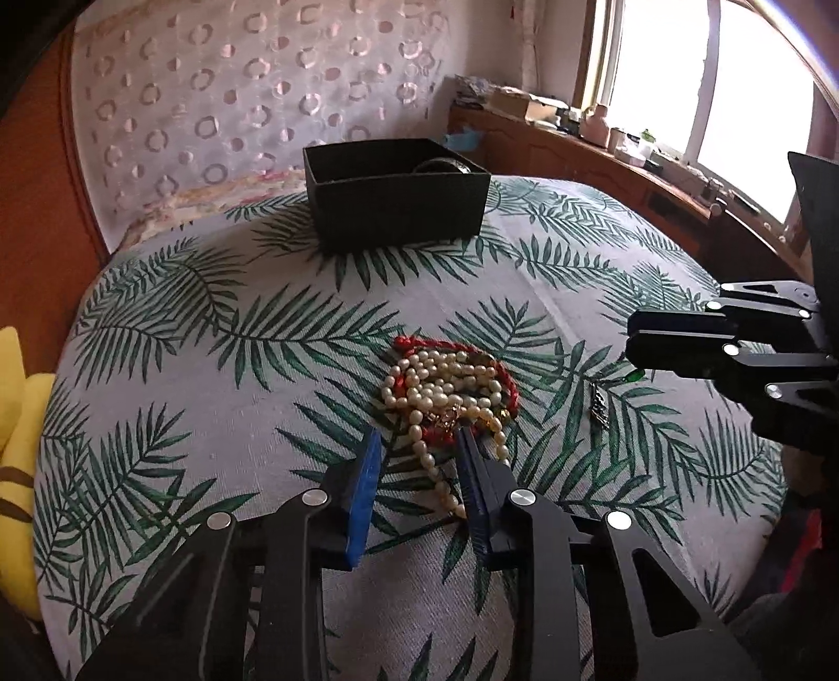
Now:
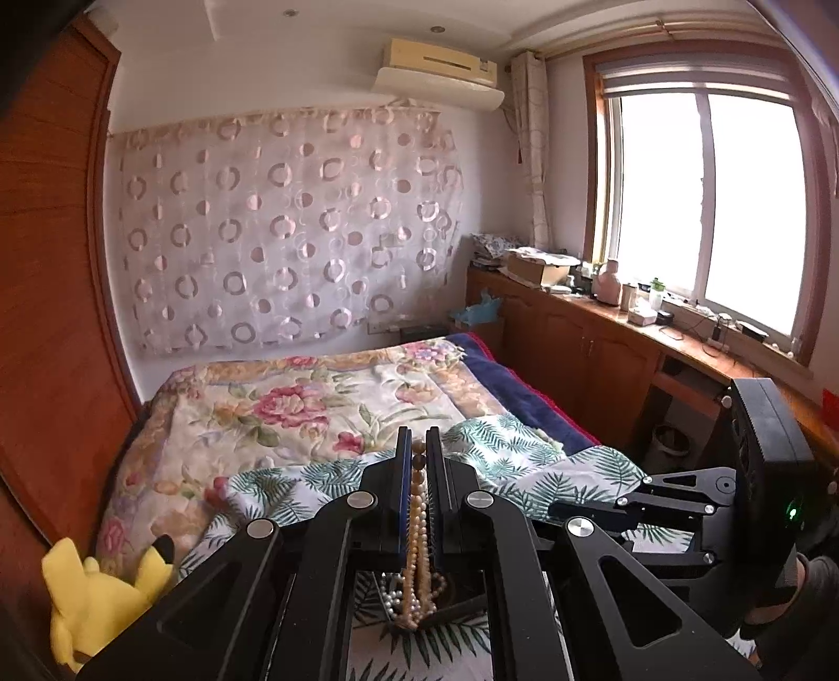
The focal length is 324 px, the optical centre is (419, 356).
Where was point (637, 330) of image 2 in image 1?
[623, 165]
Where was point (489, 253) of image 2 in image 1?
[473, 92]
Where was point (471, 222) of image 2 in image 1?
[456, 64]
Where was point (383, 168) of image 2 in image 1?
[365, 11]
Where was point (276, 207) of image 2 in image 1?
[250, 52]
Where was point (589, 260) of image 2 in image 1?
[577, 106]
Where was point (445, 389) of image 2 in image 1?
hidden
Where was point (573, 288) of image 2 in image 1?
[559, 127]
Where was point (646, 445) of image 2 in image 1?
hidden
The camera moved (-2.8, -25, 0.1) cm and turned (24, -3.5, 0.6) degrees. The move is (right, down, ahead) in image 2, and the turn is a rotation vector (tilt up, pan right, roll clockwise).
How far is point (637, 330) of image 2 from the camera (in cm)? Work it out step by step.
Same point in image 1: (623, 165)
Lens distortion: too large to triangulate
Depth by eye ≈ 116.8 cm
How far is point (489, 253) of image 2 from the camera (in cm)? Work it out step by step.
Same point in image 1: (473, 92)
Lens distortion: too large to triangulate
Depth by eye ≈ 210.4 cm
